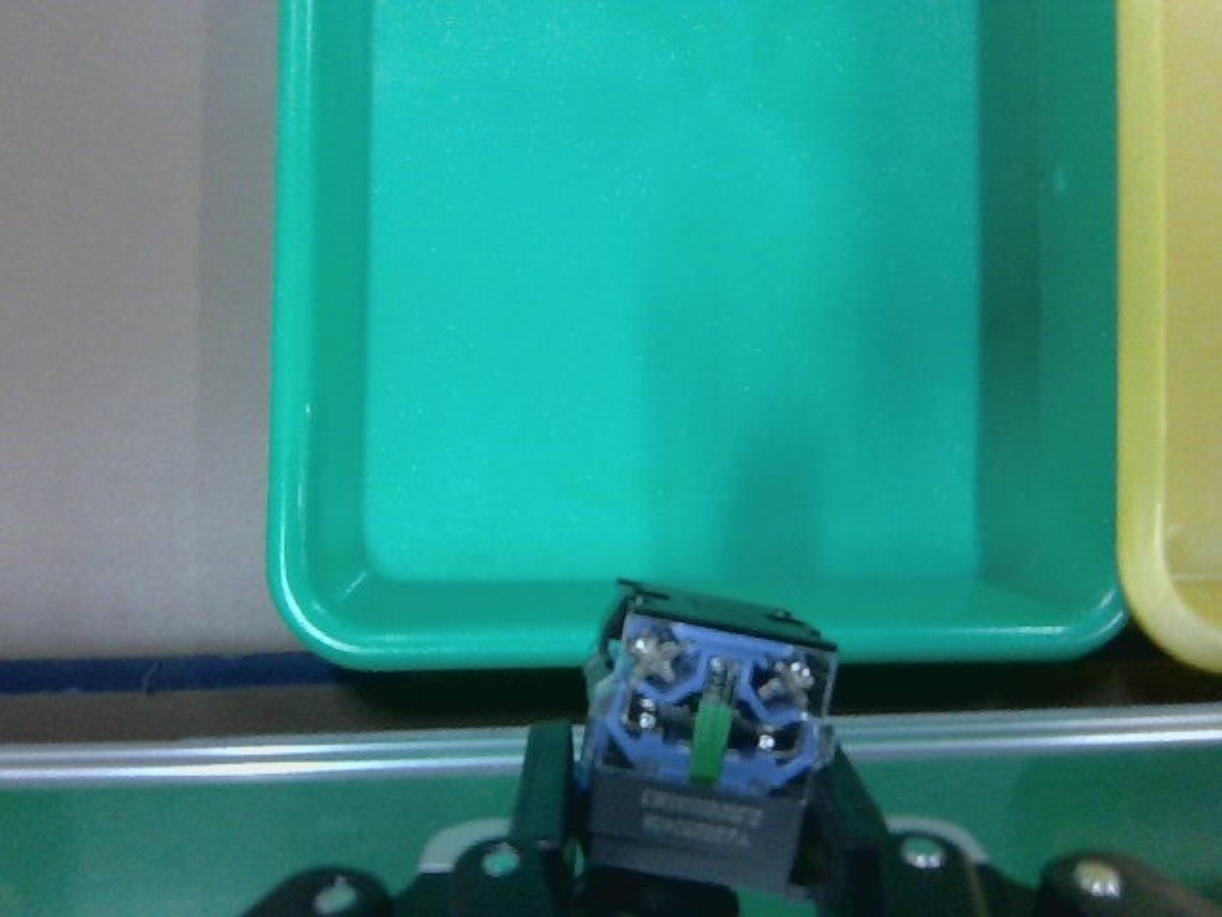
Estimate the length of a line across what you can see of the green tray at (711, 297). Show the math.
True size ~ 23.8 cm
Edges: (275, 334), (1112, 334)
Apparent size = 1112 - 275 = 837 px
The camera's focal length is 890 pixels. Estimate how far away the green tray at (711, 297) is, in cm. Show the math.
Depth = focal length * true size / apparent size = 890 * 23.8 / 837 = 25.3 cm
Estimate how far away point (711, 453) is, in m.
0.272
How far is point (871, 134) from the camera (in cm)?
27.8
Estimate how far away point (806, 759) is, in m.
0.128
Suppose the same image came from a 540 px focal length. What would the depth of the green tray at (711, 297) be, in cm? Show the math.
Depth = focal length * true size / apparent size = 540 * 23.8 / 837 = 15.4 cm
